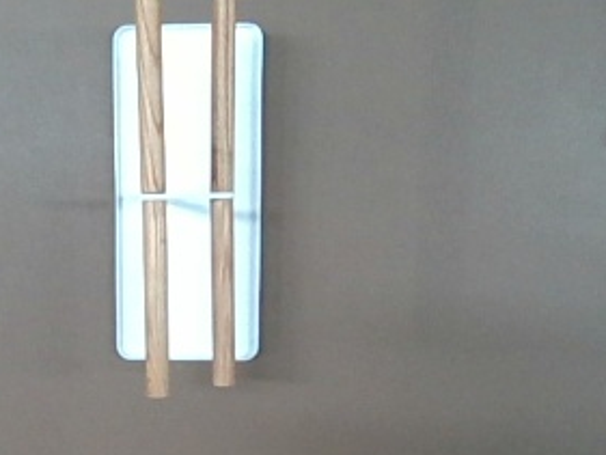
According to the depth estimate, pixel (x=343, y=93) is 25 in from the camera.
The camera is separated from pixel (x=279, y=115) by 25 in.
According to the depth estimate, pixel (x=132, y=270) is 24 in from the camera.
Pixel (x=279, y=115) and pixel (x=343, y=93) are 2 in apart.
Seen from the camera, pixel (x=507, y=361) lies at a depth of 25 in.
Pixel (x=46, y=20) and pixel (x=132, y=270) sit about 7 in from each other.
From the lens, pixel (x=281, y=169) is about 25 in away.
